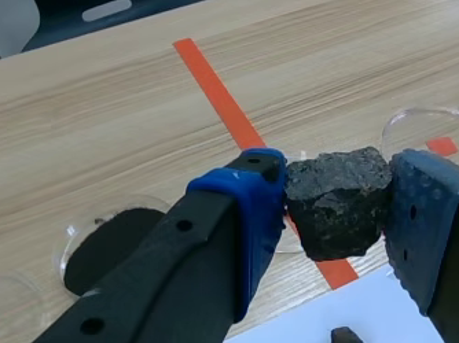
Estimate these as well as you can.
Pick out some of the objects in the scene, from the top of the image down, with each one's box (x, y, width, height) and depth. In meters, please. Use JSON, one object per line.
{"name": "clear petri dish", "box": [52, 195, 118, 85], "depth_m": 0.387}
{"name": "black disc", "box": [63, 207, 102, 89], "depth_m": 0.373}

